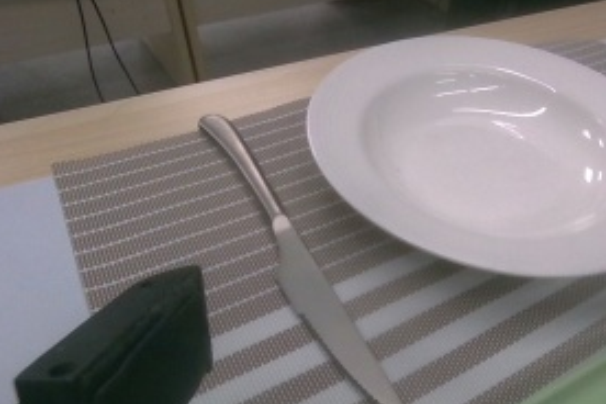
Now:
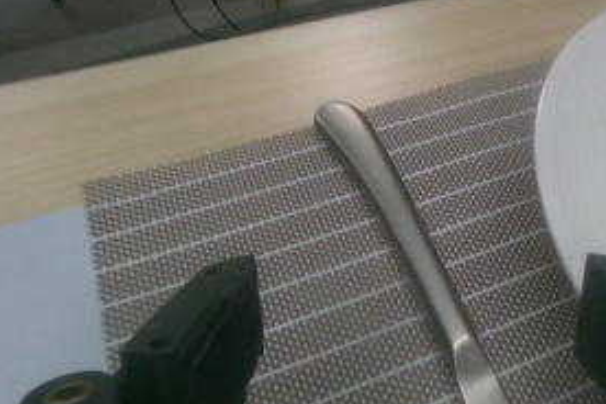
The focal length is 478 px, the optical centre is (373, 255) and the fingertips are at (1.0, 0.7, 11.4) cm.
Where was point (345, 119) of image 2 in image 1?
[217, 122]
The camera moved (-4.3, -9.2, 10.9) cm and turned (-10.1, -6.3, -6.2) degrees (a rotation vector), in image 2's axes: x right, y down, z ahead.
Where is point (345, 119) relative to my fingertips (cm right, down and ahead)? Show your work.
In image 1: (217, 122)
Lens distortion: small
Corrected for the turn = (217, 122) rotated by (10.1, 6.3, 6.2) degrees = (285, 17)
Parallax in y = 17 - 119 = -102 px
Pixels from centre = 17 - 255 = -238 px
Depth = (focal length * move down - pixels from centre * move ahead) / parallax = (478 * (-9.2) - (-238) * 10.9) / (-102) = (-4397.6 - (-2594.2)) / (-102) = -1803.4 / (-102) = 17.7 cm
Right of the camera = (x - centre x) * depth / focal length = (345 - 373) * 17.7 / 478 = -1.0 cm
Down from the camera = (y - centre y) * depth / focal length = (119 - 255) * 17.7 / 478 = -5.0 cm
From the fingertips = (right, down, depth) - fingertips = (-1.0, -5.0, 17.7) - (1.0, 0.7, 11.4) = (-2.0, -5.7, 6.3) cm
Would the fingertips close on that exact spot? no
